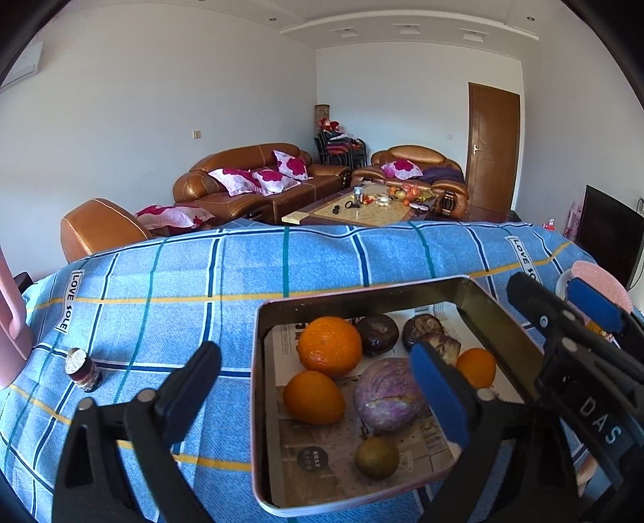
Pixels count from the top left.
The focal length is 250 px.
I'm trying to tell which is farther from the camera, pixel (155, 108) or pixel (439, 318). Pixel (155, 108)
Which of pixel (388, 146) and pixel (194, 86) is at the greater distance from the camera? Pixel (388, 146)
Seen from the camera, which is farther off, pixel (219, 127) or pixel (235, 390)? Pixel (219, 127)
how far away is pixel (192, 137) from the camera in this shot 2.03 meters
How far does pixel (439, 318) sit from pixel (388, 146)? 4.04 meters
